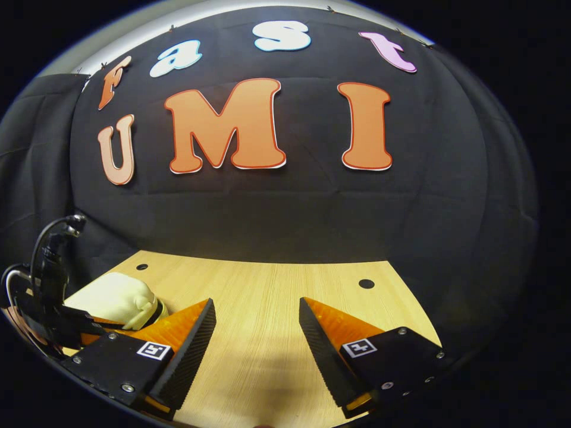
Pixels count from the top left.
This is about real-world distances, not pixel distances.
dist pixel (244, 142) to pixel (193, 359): 0.503 m
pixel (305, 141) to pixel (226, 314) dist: 0.542 m
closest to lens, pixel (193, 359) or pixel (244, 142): pixel (193, 359)
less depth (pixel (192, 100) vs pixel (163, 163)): pixel (192, 100)
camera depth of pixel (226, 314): 0.416 m
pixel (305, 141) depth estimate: 0.462 m
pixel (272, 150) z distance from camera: 0.471 m
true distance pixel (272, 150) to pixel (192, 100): 0.292 m
